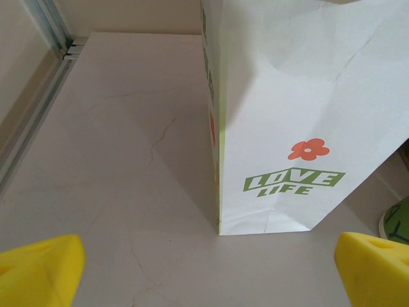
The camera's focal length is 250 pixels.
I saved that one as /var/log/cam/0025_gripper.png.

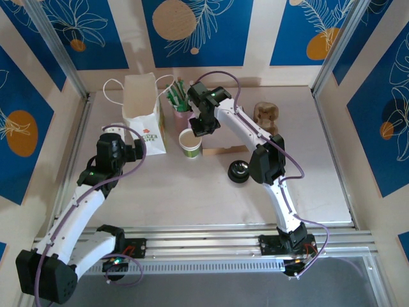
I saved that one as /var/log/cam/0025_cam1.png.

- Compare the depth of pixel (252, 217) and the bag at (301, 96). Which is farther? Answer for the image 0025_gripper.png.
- Pixel (252, 217)
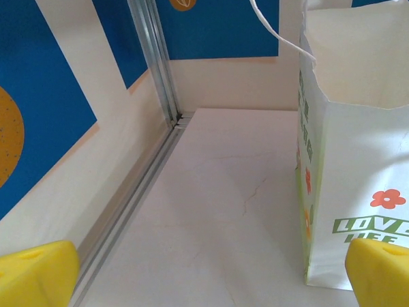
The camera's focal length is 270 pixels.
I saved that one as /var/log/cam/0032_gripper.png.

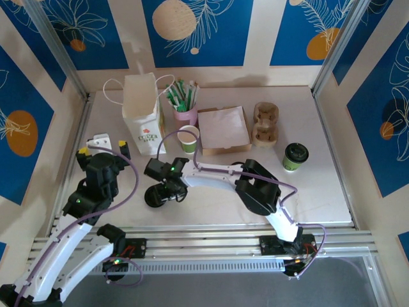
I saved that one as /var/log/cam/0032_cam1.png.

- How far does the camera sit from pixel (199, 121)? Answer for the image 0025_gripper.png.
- Roughly 38.5 centimeters
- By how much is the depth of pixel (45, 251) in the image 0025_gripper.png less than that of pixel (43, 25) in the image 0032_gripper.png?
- 27.7 centimeters
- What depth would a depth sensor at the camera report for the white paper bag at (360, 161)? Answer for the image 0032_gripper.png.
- Roughly 19.7 centimeters
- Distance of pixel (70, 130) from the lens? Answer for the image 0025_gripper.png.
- Roughly 37.8 centimeters
